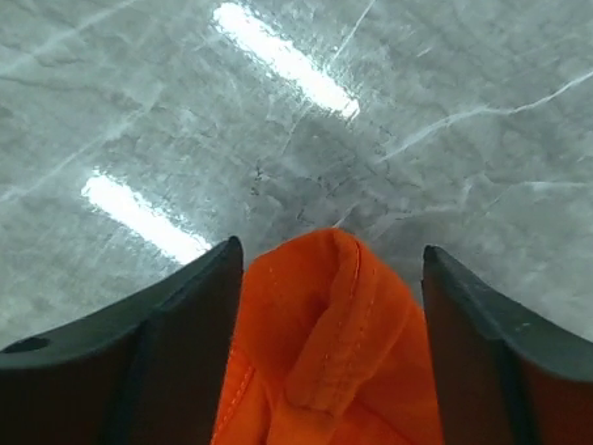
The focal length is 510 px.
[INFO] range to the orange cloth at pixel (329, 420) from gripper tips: 5.6 cm.
